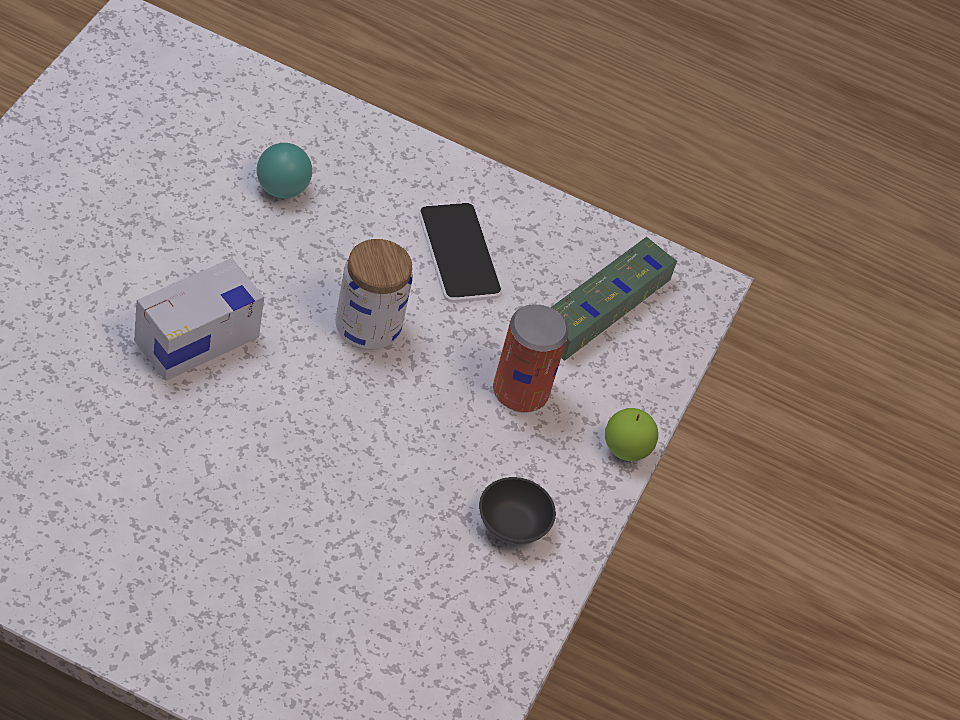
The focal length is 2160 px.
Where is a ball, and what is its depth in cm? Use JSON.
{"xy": [284, 170], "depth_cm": 254.5}
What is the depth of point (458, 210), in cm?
261.8
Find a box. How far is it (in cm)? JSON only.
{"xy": [198, 318], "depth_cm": 236.7}
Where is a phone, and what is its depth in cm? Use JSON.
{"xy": [460, 252], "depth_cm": 257.7}
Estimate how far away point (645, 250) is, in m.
2.59
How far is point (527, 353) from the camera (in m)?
2.37
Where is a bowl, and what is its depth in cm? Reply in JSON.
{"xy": [517, 510], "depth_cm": 236.4}
